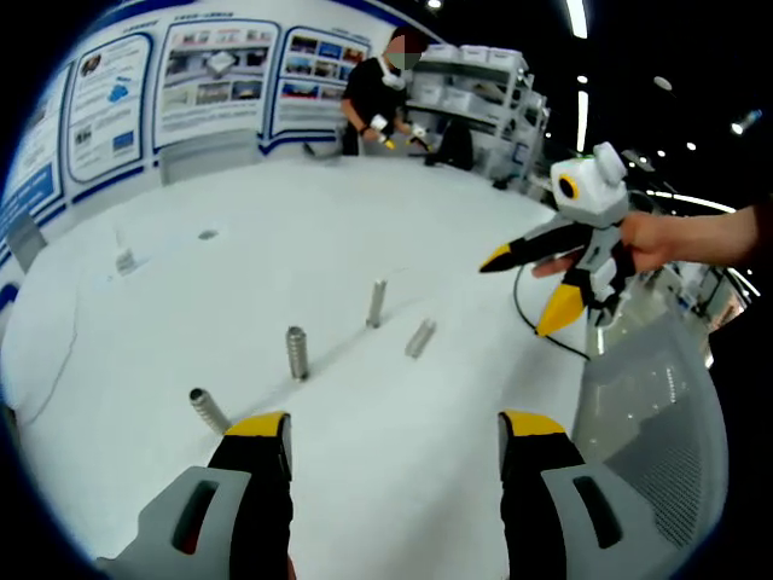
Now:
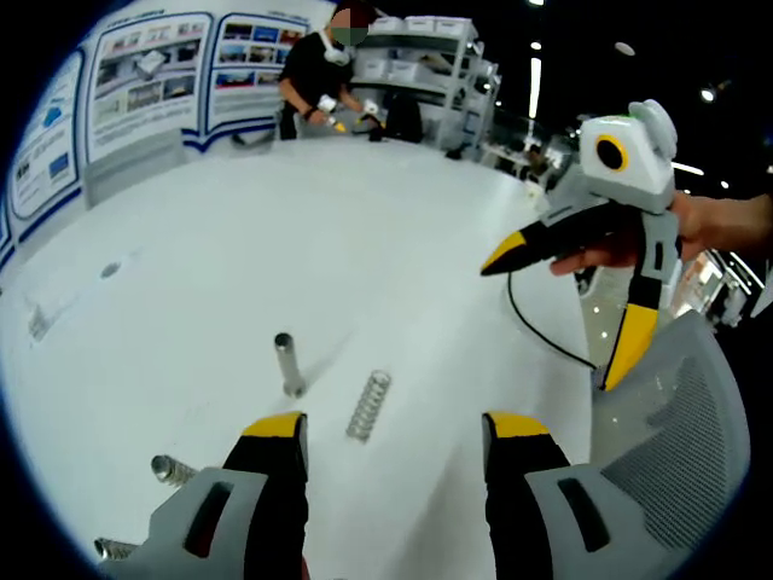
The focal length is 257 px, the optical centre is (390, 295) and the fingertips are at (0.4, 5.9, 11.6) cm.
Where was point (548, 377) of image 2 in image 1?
[536, 361]
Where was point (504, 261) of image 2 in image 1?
[495, 263]
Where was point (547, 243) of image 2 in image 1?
[527, 252]
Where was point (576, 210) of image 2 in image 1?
[550, 229]
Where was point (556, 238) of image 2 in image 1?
[533, 249]
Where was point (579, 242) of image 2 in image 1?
[552, 252]
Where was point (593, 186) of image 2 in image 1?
[563, 212]
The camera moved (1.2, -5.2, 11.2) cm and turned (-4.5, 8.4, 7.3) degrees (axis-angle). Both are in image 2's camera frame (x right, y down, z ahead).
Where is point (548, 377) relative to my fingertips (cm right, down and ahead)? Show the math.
Same point in image 1: (536, 361)
Lens distortion: too large to triangulate
Depth by eye: about 21.2 cm
Right of the camera: about 15.8 cm
Down from the camera: about 8.1 cm
Offset = (right, down, depth) - fingertips = (15.8, 8.1, 21.2) - (0.4, 5.9, 11.6) = (15.4, 2.2, 9.6) cm
Would the fingertips close on that exact spot? no
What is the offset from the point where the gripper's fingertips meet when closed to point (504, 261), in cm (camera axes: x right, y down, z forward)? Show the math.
Same point in image 1: (495, 263)
Lens distortion: too large to triangulate
Depth by eye: about 19.4 cm
Right of the camera: about 9.2 cm
Down from the camera: about -2.8 cm
Offset = (right, down, depth) - fingertips = (9.2, -2.8, 19.4) - (0.4, 5.9, 11.6) = (8.8, -8.7, 7.8) cm
Would the fingertips close on that exact spot? no
